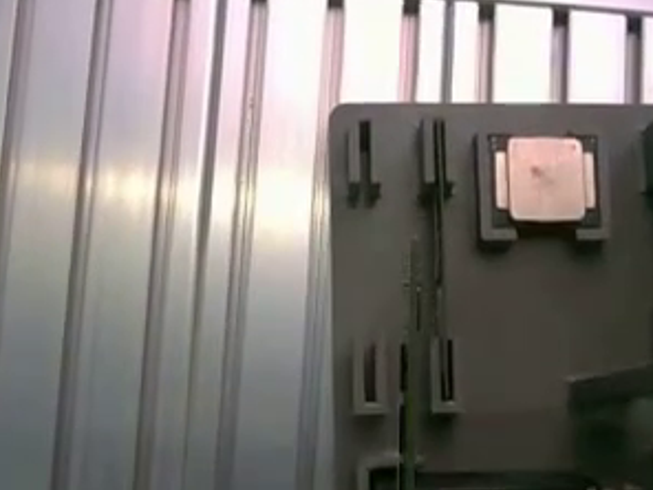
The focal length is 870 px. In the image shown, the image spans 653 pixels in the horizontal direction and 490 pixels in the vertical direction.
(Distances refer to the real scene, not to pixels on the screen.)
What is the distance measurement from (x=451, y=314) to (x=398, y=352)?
1.28 inches

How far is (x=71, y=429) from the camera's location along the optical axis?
42.0 cm

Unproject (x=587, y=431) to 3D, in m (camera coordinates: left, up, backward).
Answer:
(-0.129, -0.091, -0.415)

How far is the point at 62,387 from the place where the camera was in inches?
16.74

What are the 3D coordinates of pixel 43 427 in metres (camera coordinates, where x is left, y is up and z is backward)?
(0.138, -0.089, -0.420)

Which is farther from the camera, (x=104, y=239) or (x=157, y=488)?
(x=104, y=239)

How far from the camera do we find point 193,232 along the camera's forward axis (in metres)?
0.445

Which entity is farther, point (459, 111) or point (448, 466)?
point (459, 111)

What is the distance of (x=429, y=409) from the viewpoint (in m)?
0.411

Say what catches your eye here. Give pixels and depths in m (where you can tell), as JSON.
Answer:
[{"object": "holder", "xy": [541, 336], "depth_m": 0.425}, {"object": "ram", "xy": [407, 469]}]

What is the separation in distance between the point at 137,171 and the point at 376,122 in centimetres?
12.3

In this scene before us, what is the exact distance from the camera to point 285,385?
427mm

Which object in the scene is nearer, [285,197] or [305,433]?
[305,433]

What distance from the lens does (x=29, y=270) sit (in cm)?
43.9

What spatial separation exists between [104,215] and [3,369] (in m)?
0.091

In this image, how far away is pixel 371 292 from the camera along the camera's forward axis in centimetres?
42.9

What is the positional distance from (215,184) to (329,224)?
62mm

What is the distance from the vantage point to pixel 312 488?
1.361 feet
